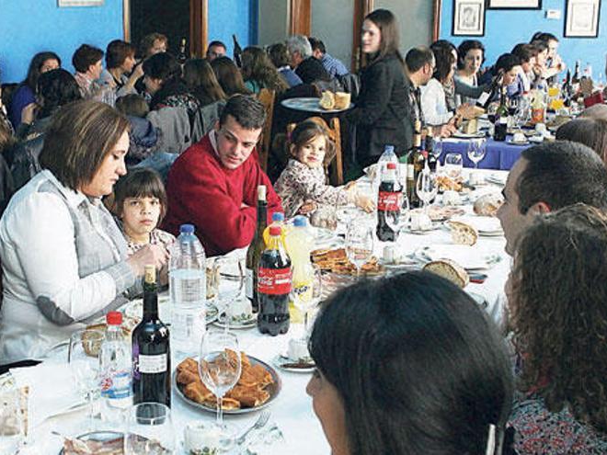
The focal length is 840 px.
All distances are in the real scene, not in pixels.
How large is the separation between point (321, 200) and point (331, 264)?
105 centimetres

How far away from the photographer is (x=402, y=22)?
10414 millimetres

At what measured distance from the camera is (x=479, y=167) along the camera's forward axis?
512cm

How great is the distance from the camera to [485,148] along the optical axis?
5.08 meters

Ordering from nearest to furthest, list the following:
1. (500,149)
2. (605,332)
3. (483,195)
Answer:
(605,332)
(483,195)
(500,149)

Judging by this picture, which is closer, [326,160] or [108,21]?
[326,160]

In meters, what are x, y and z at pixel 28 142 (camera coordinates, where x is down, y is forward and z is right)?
(-0.40, 4.00, -1.29)

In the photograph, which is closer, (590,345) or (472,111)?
(590,345)

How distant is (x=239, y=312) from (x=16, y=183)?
7.00ft

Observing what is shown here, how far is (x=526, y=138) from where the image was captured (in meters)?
5.37

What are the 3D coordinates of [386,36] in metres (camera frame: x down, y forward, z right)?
(-1.14, 4.99, 0.50)

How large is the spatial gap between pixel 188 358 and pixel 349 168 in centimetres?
408

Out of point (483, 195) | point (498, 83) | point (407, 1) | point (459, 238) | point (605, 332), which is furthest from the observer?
point (407, 1)

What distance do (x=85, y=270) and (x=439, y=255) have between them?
113 cm

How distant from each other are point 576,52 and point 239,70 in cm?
509

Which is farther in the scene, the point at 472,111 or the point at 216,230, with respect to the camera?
the point at 472,111

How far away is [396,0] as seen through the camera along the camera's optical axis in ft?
34.1

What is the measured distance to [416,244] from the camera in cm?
294

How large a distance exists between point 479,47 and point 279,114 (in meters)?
2.50

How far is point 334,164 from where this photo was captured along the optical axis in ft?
16.5

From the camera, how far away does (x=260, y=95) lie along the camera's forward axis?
6449 millimetres

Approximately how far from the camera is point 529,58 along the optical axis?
7813 mm

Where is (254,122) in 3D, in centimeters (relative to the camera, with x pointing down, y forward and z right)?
(-38, 306, -18)
